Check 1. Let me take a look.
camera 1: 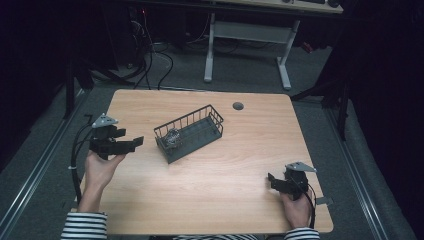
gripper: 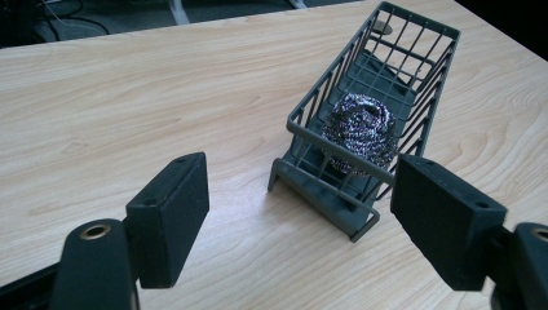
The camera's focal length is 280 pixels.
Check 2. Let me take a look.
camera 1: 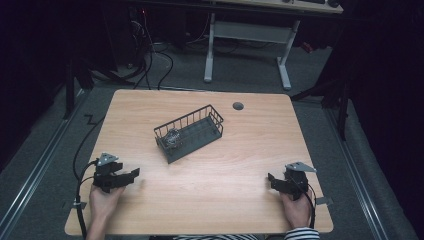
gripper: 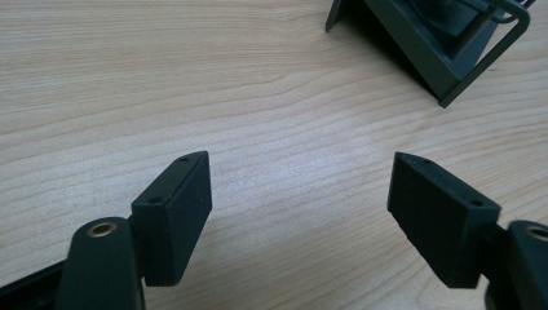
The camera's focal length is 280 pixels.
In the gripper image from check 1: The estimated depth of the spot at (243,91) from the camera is 34.5 cm.
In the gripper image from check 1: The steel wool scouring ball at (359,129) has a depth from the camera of 20.4 cm.
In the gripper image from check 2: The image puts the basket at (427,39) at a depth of 15.8 cm.
